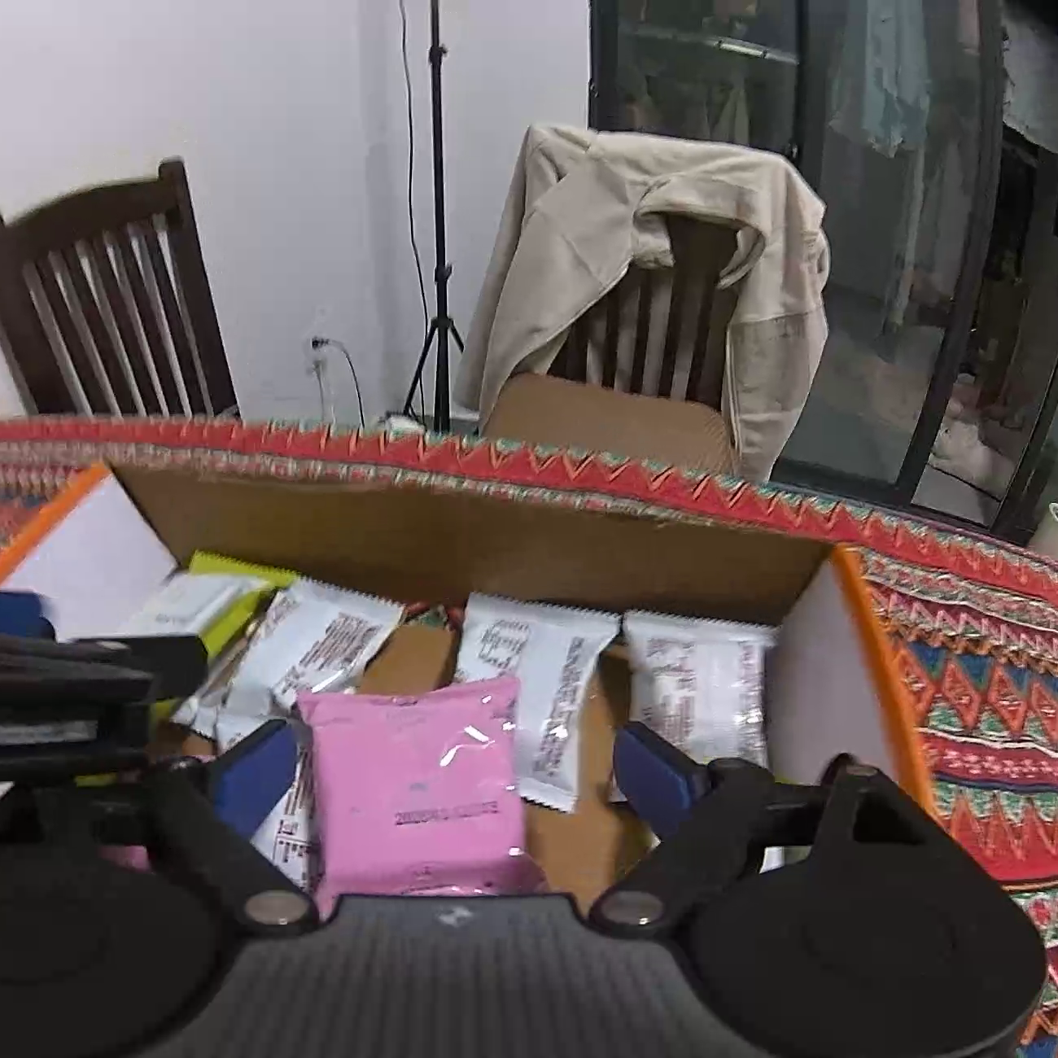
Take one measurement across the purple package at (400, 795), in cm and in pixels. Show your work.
True span ≈ 6.1 cm
Edges: (315, 804), (515, 785)
Span in pixels = √((515 − 315)² + (804 − 785)²) = 201 px
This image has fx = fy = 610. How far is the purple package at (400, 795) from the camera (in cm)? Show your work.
Depth = focal length × true span / span in pixels = 610 × 6.1 / 201 = 18.5 cm
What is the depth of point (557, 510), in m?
0.220
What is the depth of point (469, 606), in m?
0.252
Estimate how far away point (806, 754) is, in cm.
18.3
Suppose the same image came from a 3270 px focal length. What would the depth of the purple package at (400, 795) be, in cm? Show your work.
Depth = focal length × true span / span in pixels = 3270 × 6.1 / 201 = 99.2 cm
